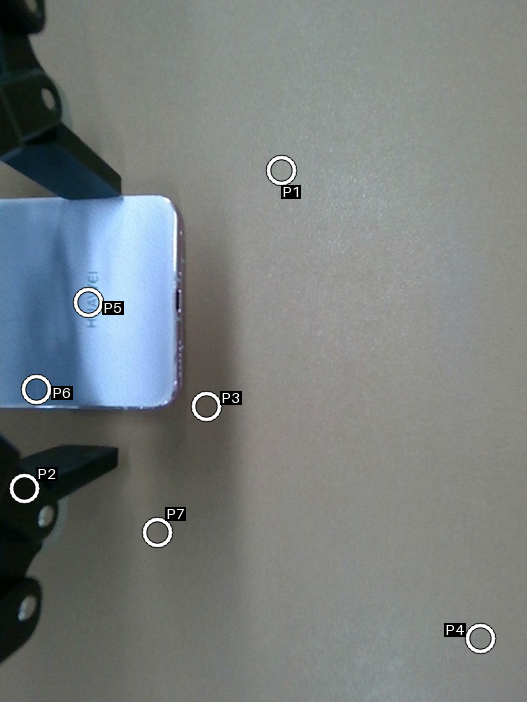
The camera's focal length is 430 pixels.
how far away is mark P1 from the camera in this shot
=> Mark P1 sits about 0.163 m away.
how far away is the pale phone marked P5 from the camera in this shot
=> Approximately 0.147 m.
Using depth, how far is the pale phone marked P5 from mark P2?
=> The distance is about 0.070 m.
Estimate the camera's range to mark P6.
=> 0.147 m from the camera.
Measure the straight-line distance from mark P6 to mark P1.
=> 0.121 m
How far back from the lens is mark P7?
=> Its depth is about 0.166 m.
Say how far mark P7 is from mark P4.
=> ~0.132 m
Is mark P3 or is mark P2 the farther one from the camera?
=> Looks like mark P3.
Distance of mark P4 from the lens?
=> About 0.163 m.
